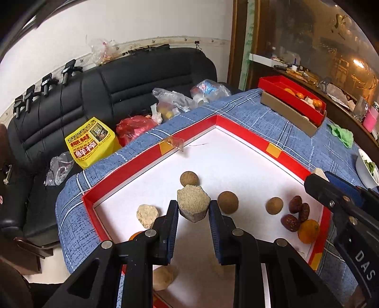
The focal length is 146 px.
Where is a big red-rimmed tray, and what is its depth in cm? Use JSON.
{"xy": [151, 164], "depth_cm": 20.2}
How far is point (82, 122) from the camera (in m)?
0.721
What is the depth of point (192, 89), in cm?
91.4
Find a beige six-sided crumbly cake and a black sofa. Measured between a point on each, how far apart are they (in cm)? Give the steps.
Beige six-sided crumbly cake: at (193, 201), depth ≈ 11.0 cm
Black sofa: at (142, 78), depth ≈ 82.6 cm
Gap across the image ≈ 72.2 cm
Depth gap = 82.6 - 11.0 = 71.6 cm
Distance = √(gap across the image² + depth gap²) = √(72.2² + 71.6²) = 101.7 cm
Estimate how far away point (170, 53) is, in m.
0.839
